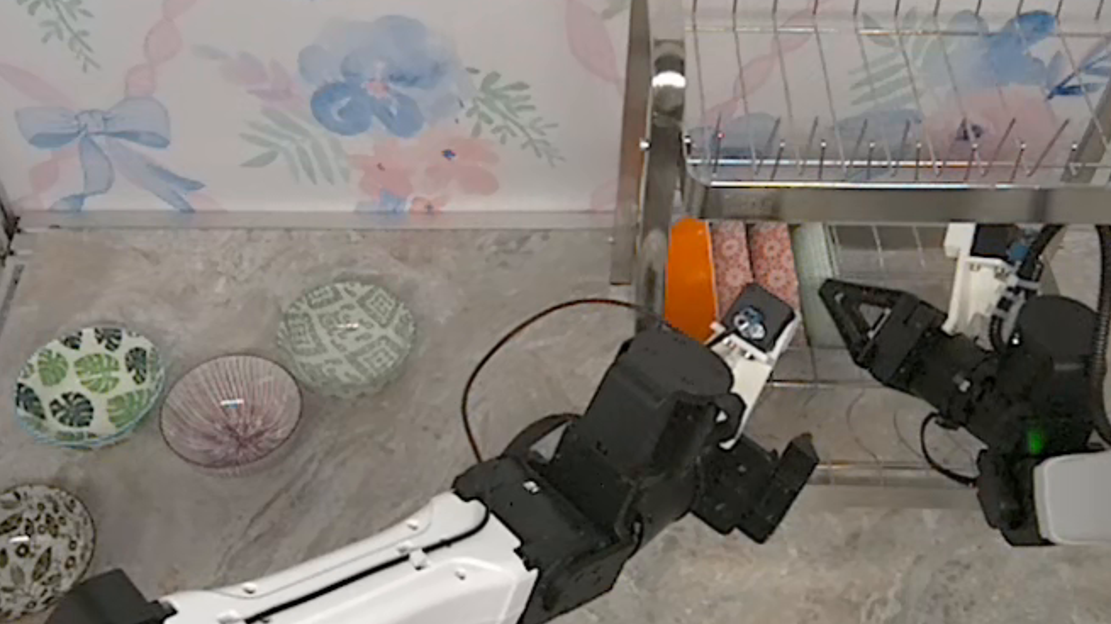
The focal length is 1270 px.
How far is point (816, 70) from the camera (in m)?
1.143
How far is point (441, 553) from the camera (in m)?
0.580
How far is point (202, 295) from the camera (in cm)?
117.5
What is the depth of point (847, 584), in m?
0.990
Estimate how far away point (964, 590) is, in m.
0.984
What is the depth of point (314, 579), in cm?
53.7
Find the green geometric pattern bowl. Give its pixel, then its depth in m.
(336, 336), 1.118 m
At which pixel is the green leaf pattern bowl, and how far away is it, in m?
(85, 385), 1.084 m
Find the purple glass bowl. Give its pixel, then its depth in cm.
(229, 409), 106.6 cm
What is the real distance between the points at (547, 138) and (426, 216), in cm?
15.3
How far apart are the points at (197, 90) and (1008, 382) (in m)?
0.739
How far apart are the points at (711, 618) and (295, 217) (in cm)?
57.4
